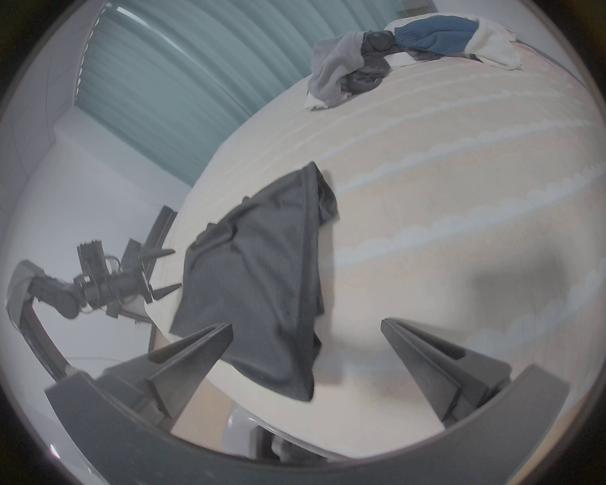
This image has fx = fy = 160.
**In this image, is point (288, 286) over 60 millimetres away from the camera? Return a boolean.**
true

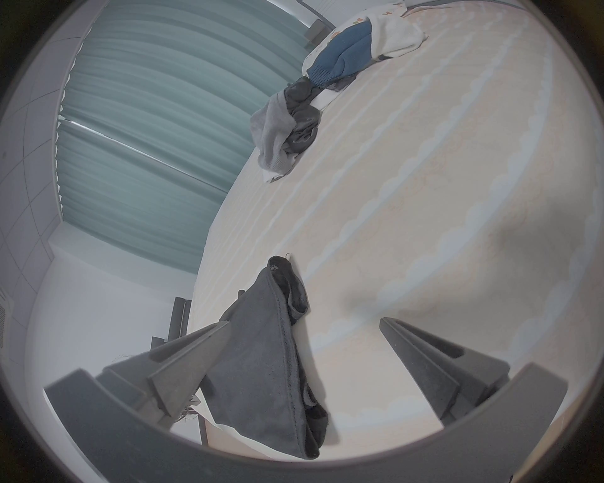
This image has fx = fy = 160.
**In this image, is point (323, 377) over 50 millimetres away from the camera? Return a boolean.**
true

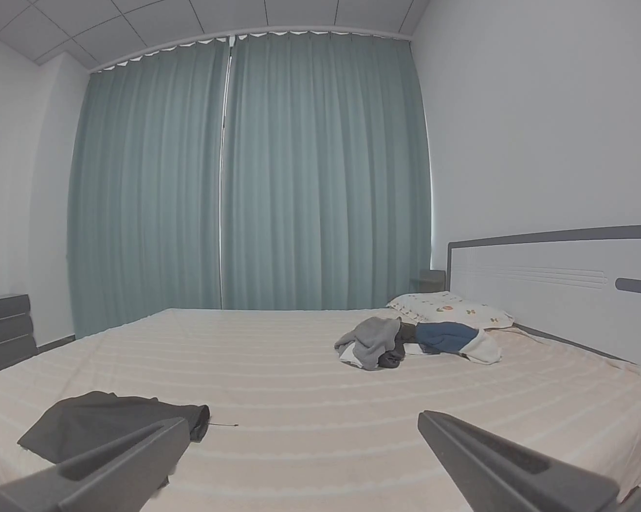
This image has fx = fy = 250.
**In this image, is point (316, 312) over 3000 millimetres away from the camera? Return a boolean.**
false

